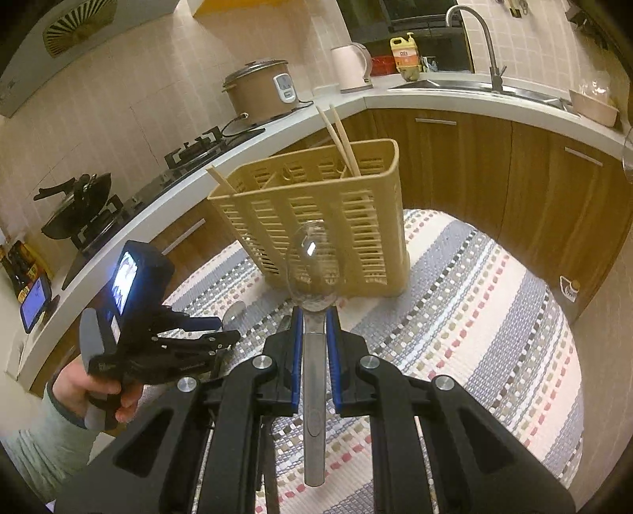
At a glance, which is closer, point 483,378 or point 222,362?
point 483,378

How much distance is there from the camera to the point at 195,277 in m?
0.400

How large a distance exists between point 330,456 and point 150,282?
20.4cm

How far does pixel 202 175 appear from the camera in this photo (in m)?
0.480

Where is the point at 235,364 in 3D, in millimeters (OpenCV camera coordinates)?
(-92, 124, 252)

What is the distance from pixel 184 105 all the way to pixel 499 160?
123.3 cm

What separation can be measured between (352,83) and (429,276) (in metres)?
1.018

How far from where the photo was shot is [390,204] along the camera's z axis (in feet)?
0.567

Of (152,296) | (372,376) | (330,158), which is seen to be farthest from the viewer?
(330,158)

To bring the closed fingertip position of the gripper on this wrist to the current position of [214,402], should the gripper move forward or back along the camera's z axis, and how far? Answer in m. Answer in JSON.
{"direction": "back", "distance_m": 0.067}

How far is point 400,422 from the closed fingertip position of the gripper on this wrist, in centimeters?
8.1

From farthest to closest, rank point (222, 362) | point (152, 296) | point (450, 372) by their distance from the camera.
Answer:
point (222, 362), point (450, 372), point (152, 296)

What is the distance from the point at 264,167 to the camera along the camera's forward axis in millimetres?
260

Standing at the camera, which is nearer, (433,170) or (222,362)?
(222,362)

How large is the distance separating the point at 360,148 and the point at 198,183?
1.343 feet

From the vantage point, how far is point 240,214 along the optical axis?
0.231 meters

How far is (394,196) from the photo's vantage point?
16.9 cm

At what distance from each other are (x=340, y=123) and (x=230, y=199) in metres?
0.128

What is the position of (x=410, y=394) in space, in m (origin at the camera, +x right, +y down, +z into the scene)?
(0.031, 0.045, 0.067)

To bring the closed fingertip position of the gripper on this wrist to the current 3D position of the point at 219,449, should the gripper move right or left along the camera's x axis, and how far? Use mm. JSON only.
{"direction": "left", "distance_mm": 24}

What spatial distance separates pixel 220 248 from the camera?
0.590 m

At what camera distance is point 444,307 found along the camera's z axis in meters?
0.223

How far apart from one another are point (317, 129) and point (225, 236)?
40.3 centimetres

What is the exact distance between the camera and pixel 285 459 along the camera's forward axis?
16.3cm

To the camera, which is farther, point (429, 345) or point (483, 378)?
point (429, 345)

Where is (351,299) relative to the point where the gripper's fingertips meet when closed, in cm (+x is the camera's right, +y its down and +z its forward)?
(3.9, 1.1, 14.0)

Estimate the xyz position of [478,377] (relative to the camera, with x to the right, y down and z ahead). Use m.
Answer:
(0.144, 0.107, 0.162)
